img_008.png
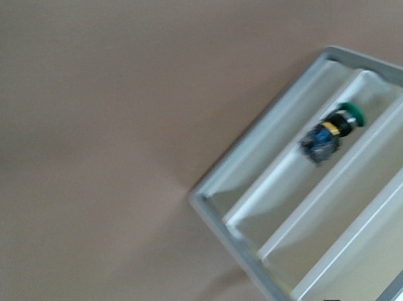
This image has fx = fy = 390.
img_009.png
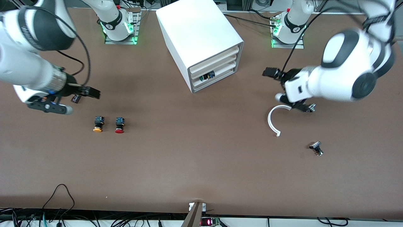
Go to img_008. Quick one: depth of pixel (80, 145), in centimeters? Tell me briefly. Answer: Somewhere near 43.6 cm.
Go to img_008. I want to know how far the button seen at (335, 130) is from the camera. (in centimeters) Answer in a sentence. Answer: It's roughly 43.5 cm from the lens.
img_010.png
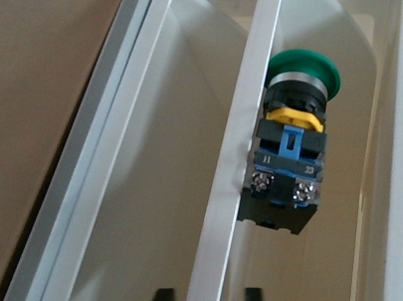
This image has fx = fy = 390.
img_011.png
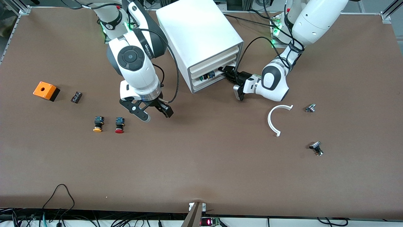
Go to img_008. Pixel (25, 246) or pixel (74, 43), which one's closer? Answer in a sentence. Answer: Pixel (74, 43) is in front.
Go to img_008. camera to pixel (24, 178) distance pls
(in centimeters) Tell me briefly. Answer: 42.5 cm, roughly.
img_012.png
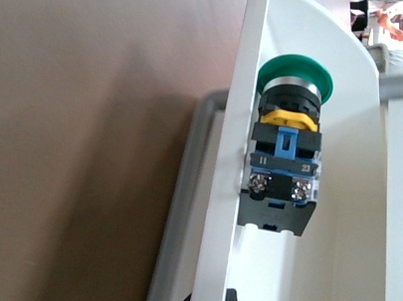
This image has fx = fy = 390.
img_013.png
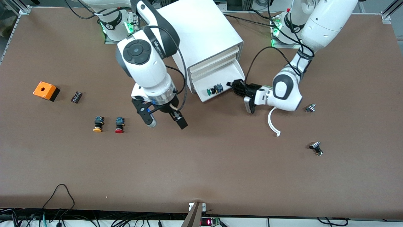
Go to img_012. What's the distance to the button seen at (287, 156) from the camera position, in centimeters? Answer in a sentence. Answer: The button seen at (287, 156) sits about 15.2 cm away.
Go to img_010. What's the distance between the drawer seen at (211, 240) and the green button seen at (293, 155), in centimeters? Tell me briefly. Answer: approx 4.4 cm
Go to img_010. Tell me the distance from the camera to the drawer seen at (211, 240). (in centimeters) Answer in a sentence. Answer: The drawer seen at (211, 240) sits about 13.9 cm away.
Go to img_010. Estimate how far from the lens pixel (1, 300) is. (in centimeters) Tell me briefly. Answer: Roughly 16.4 cm from the viewpoint.
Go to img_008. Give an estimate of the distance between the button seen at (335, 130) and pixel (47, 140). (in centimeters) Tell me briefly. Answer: Roughly 31.5 cm.
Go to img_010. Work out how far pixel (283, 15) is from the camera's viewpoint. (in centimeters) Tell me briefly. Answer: Roughly 19.6 cm from the viewpoint.
